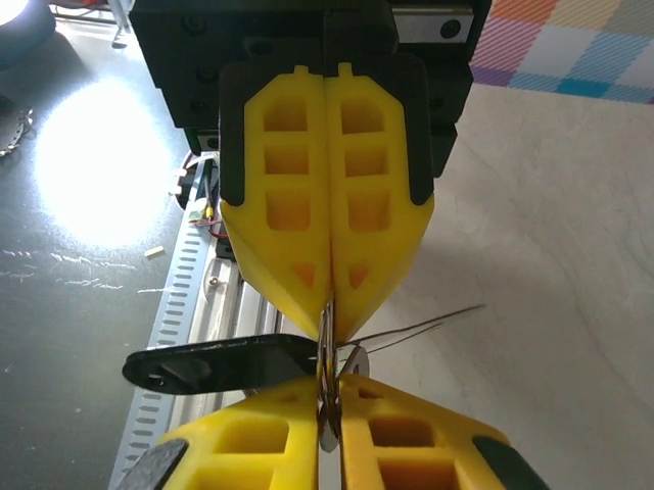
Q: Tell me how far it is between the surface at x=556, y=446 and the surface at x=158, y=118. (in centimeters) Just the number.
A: 62.5
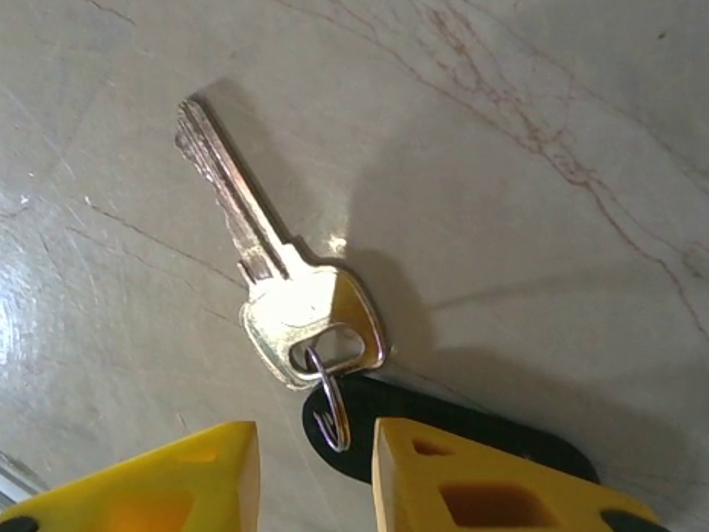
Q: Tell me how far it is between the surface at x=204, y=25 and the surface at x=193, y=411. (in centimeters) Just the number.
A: 7.7
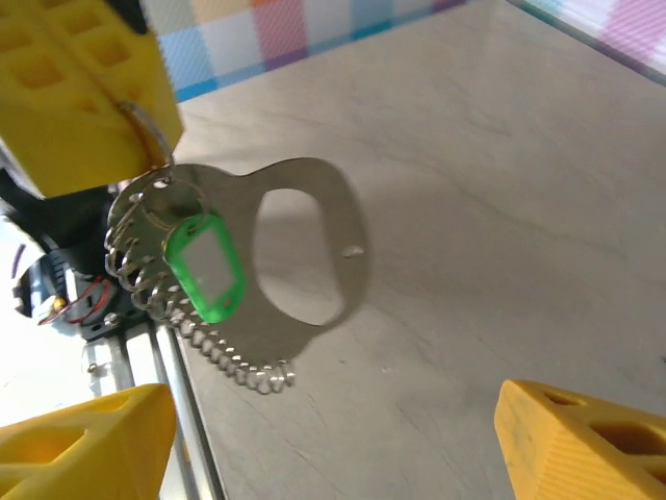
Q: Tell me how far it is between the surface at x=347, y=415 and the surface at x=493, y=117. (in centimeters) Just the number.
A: 43.5
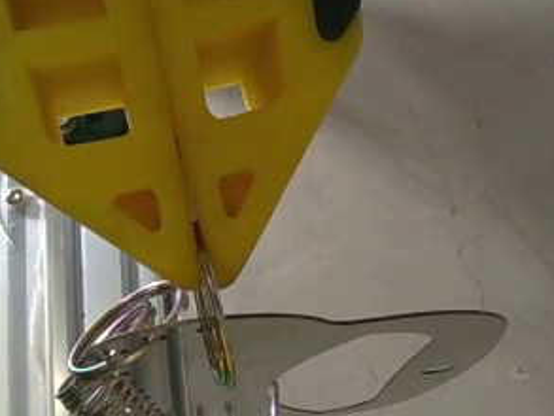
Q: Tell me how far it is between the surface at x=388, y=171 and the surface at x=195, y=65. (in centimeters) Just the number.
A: 32.4
